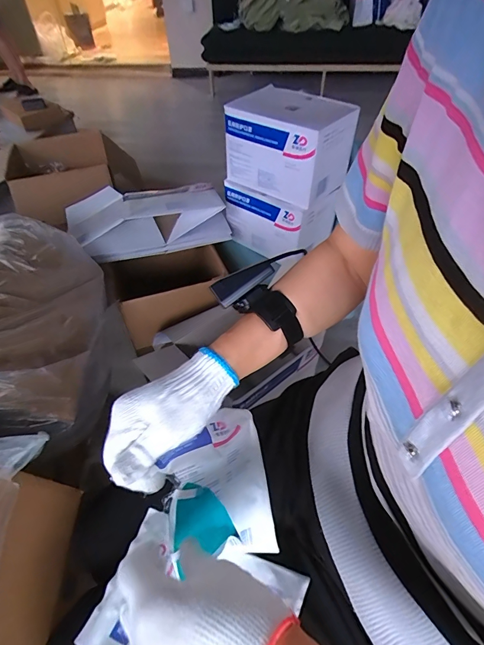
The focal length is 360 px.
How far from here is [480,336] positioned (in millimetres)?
174

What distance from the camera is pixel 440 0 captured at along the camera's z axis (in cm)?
20.1

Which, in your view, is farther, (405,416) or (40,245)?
(40,245)

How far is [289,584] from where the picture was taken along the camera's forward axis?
13.83 inches

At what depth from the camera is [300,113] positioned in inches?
34.64

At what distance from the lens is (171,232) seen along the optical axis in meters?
1.005

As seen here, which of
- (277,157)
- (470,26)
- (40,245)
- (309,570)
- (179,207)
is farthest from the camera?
(179,207)

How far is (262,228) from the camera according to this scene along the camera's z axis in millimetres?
1028

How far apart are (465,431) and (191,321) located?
2.402 feet

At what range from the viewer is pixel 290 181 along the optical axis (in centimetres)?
88.8

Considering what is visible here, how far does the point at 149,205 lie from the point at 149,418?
0.798 m

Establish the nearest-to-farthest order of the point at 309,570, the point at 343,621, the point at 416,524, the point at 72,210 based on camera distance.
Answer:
the point at 416,524 → the point at 343,621 → the point at 309,570 → the point at 72,210

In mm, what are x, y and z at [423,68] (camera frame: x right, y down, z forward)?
(109, -153, 218)

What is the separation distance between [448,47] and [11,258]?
2.423ft

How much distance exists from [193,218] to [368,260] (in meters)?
0.695

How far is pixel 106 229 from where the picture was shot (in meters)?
0.959

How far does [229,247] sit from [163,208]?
21.8 cm

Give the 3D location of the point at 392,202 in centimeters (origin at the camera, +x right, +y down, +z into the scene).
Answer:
(10.7, -8.5, 25.7)

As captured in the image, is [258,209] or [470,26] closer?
[470,26]

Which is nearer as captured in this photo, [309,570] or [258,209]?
[309,570]

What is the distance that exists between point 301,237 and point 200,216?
27.9cm

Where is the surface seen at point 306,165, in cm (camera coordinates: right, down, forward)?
(14.7, -35.9, 83.1)

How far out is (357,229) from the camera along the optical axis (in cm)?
34.1
